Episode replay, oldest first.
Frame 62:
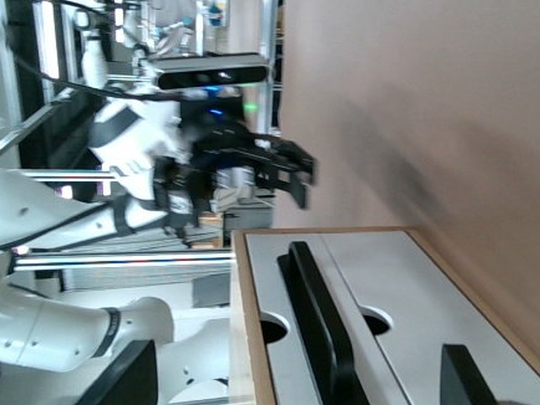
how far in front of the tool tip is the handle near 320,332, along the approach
Estimated 14.8 cm.

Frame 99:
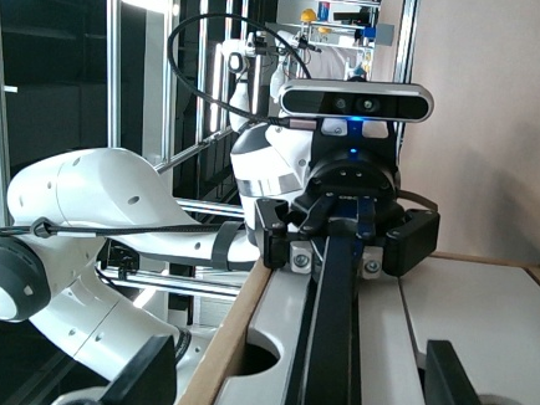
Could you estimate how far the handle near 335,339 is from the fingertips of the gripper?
Something like 1.3 cm.

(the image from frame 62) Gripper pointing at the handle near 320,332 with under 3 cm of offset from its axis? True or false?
false

